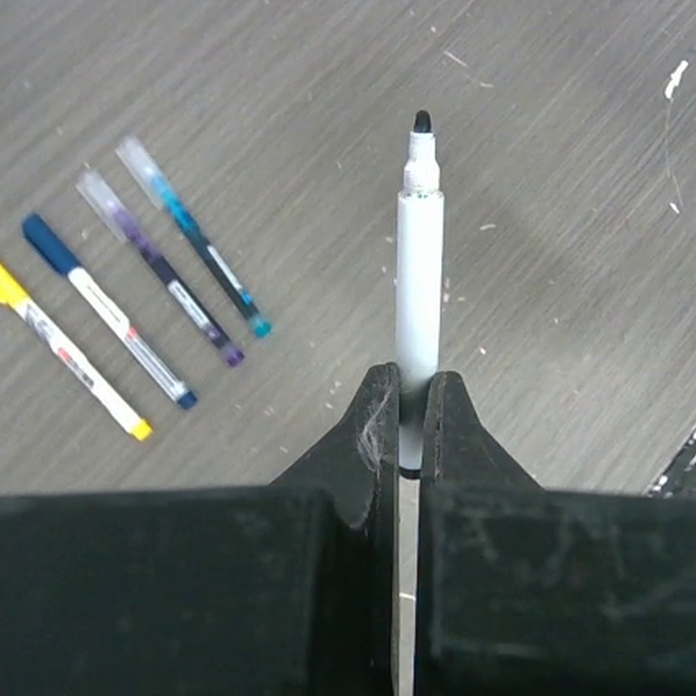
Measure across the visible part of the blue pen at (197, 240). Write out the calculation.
Physical size ≈ 14.1 cm
Endpoints: (123, 142), (267, 333)
Size in pixels = √((267 - 123)² + (333 - 142)²) = 239 px
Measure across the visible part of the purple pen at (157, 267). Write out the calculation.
Physical size ≈ 14.1 cm
Endpoints: (82, 174), (236, 364)
Size in pixels = √((236 - 82)² + (364 - 174)²) = 245 px
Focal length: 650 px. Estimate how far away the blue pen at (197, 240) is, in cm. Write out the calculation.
Depth = focal length × physical size / size in pixels = 650 × 14.1 / 239 = 38.3 cm
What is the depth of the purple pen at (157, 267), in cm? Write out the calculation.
Depth = focal length × physical size / size in pixels = 650 × 14.1 / 245 = 37.4 cm
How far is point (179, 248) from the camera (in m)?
0.372
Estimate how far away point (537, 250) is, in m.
0.397
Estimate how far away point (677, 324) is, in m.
0.398
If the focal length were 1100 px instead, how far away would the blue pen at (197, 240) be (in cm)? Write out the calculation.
Depth = focal length × physical size / size in pixels = 1100 × 14.1 / 239 = 64.9 cm
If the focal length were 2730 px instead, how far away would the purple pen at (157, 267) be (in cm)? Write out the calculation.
Depth = focal length × physical size / size in pixels = 2730 × 14.1 / 245 = 157.1 cm
